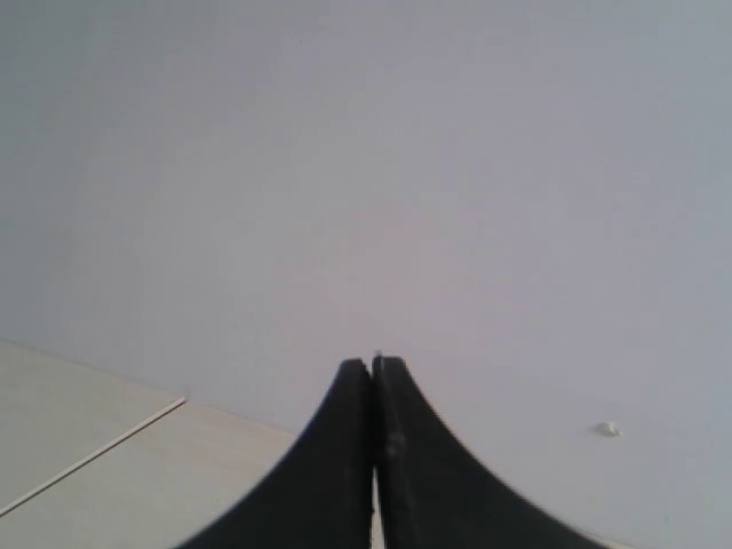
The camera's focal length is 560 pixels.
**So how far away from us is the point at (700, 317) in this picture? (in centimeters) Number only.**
58.9

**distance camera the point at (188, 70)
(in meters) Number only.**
0.686

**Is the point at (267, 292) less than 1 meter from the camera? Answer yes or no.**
Yes

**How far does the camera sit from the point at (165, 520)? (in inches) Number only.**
20.1

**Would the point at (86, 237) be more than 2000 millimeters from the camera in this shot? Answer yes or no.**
No

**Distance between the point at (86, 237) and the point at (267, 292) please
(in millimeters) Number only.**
266

